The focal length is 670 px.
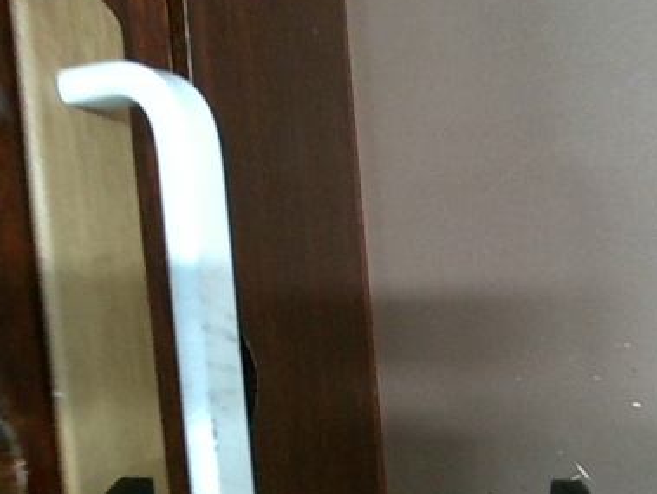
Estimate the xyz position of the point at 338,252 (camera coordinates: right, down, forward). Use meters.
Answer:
(0.005, 0.002, 0.268)

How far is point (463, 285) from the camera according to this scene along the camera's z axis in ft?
0.894

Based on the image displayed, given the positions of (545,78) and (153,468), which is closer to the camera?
(153,468)

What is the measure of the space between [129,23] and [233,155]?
4.9 centimetres

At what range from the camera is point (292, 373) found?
229mm

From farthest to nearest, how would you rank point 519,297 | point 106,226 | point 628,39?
point 519,297, point 628,39, point 106,226

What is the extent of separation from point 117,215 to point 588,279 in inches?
6.80

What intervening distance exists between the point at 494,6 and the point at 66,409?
20.9cm

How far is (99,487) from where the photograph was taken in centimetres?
15.2

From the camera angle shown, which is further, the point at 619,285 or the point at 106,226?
the point at 619,285

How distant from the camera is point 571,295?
252mm

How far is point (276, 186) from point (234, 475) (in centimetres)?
10.9

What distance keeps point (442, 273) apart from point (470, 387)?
0.049 meters

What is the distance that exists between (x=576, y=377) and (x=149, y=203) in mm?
173

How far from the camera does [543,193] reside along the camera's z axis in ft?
0.835

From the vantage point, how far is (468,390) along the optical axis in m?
0.274

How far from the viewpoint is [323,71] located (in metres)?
0.267

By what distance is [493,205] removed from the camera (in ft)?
0.867

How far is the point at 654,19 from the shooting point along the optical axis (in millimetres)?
231

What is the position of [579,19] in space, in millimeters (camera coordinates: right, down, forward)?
(94, -85, 244)

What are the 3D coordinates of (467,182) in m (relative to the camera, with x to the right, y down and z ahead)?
(0.056, -0.026, 0.269)

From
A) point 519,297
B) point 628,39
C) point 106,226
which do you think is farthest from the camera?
point 519,297
